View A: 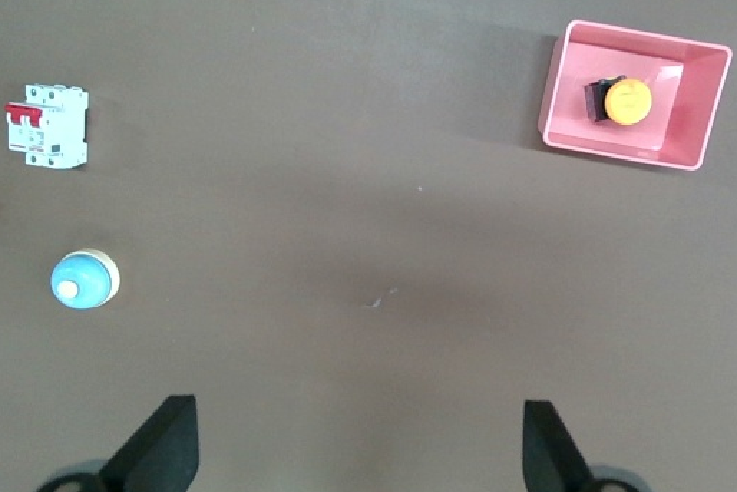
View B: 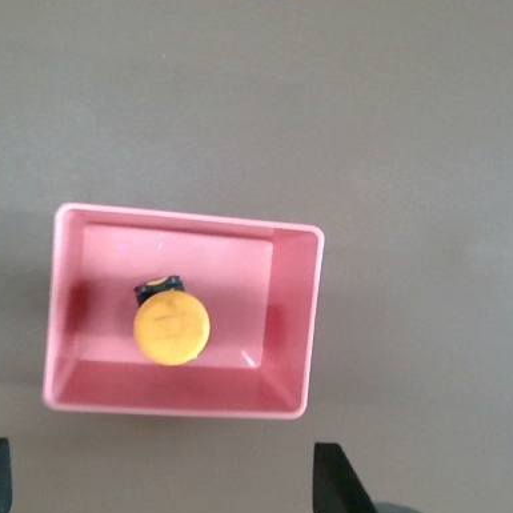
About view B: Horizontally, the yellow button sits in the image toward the left.
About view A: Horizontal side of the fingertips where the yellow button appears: right
